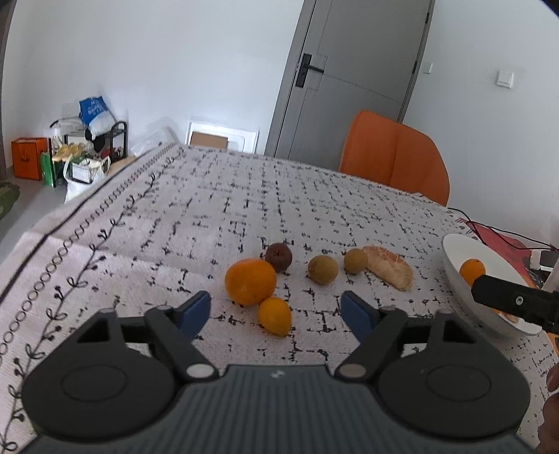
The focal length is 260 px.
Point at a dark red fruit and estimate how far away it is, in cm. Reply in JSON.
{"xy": [278, 257], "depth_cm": 22.8}
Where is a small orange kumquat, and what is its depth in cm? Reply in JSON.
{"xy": [274, 315], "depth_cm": 17.2}
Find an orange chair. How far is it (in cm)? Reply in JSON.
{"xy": [395, 161], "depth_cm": 81.5}
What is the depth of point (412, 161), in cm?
81.2
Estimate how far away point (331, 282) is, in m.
0.242
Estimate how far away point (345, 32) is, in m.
1.252
